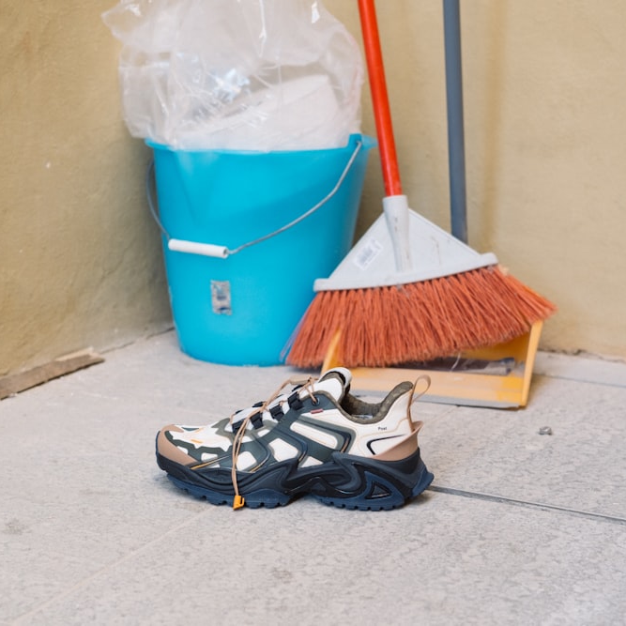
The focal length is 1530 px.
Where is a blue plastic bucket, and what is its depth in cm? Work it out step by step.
Pixel: (252, 242)
Edges: (187, 353), (352, 135)
Span in the image = sqrt((352 - 187)^2 + (353 - 135)^2) = 273 px
Actual span ≈ 35.9 cm
Distance = focal length * actual span / span in the image = 1530 * 35.9 / 273 = 201.2 cm
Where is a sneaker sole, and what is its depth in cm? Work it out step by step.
Pixel: (312, 480)
Edges: (175, 482), (432, 480)
Span in the image = sqrt((432 - 175)^2 + (482 - 480)^2) = 257 px
Actual span ≈ 26.7 cm
Distance = focal length * actual span / span in the image = 1530 * 26.7 / 257 = 159.0 cm
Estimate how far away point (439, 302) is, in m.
1.92
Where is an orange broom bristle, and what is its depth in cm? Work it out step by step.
Pixel: (418, 318)
Edges: (296, 337), (549, 301)
Span in the image = sqrt((549 - 296)^2 + (337 - 301)^2) = 256 px
Actual span ≈ 32.3 cm
Distance = focal length * actual span / span in the image = 1530 * 32.3 / 256 = 193.0 cm
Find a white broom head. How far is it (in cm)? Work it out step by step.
Pixel: (403, 251)
Edges: (314, 283), (496, 257)
Span in the image = sqrt((496 - 314)^2 + (283 - 257)^2) = 184 px
Actual span ≈ 23.5 cm
Distance = focal length * actual span / span in the image = 1530 * 23.5 / 184 = 195.4 cm
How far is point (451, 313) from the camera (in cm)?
191.9
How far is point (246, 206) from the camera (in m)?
1.97
